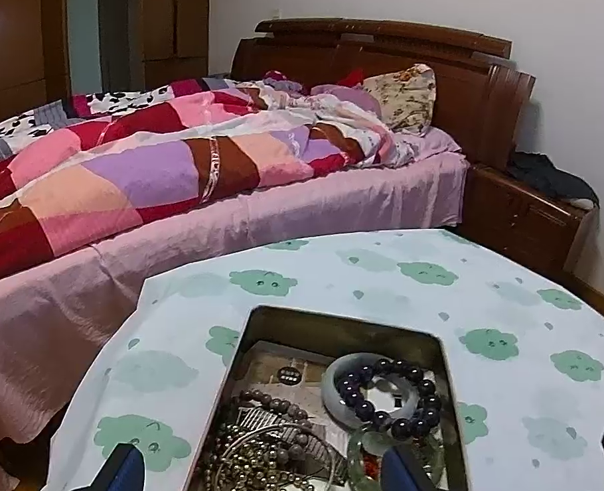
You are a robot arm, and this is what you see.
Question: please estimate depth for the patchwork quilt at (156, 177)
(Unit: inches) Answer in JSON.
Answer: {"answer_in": 34.7}

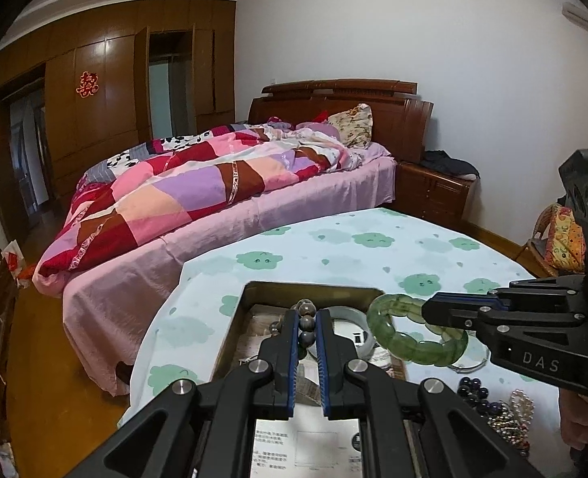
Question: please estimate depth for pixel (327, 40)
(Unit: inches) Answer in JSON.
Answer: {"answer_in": 72.5}

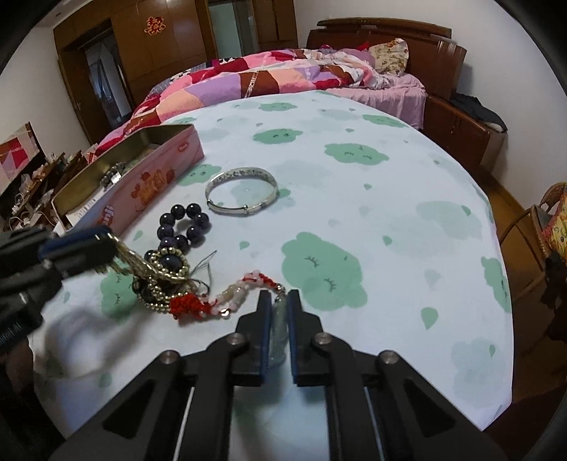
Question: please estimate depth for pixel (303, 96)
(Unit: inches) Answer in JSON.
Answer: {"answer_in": 13.7}

